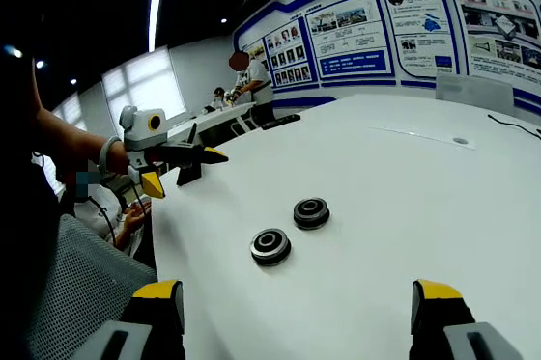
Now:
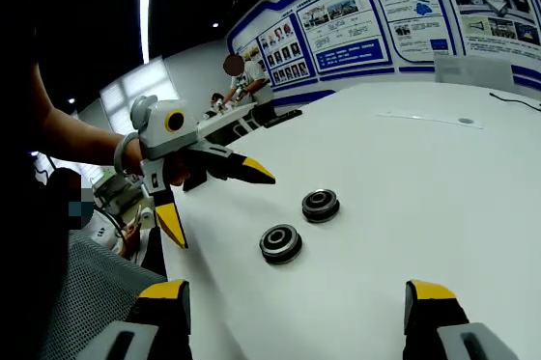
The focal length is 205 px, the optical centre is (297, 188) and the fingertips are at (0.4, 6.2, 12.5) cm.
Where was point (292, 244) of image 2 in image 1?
[282, 248]
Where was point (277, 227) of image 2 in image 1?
[268, 230]
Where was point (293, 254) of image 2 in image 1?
[282, 257]
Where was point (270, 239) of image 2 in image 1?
[261, 242]
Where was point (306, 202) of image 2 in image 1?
[298, 208]
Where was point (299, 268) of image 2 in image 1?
[289, 273]
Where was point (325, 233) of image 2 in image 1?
[315, 240]
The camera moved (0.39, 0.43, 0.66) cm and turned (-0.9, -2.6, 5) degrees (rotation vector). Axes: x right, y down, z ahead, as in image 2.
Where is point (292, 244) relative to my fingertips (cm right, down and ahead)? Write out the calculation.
Same point in image 1: (282, 248)
Lens distortion: small
Without the rotation = (282, 248) rotated by (0.9, 2.6, -5) degrees = (296, 245)
Parallax in x = 296 - 292 = 4 px, too small to triangulate
Depth ≈ 19.1 cm
Right of the camera = (x - centre x) * depth / focal length = (292 - 297) * 19.1 / 205 = -0.5 cm
Down from the camera = (y - centre y) * depth / focal length = (244 - 188) * 19.1 / 205 = 5.2 cm
From the fingertips = (right, down, depth) - fingertips = (-0.5, 5.2, 19.1) - (0.4, 6.2, 12.5) = (-0.9, -1.0, 6.6) cm
Is that point where the fingertips would close? no
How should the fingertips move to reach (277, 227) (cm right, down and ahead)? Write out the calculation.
Same point in image 1: (268, 230)
Lens distortion: small
Without the rotation = (268, 230) rotated by (0.9, 2.6, -5) degrees = (281, 228)
Parallax in x = 281 - 277 = 4 px, too small to triangulate
Depth ≈ 21.4 cm
Right of the camera = (x - centre x) * depth / focal length = (277 - 297) * 21.4 / 205 = -2.1 cm
Down from the camera = (y - centre y) * depth / focal length = (227 - 188) * 21.4 / 205 = 4.1 cm
From the fingertips = (right, down, depth) - fingertips = (-2.1, 4.1, 21.4) - (0.4, 6.2, 12.5) = (-2.5, -2.1, 8.9) cm
Is that point where the fingertips would close? no
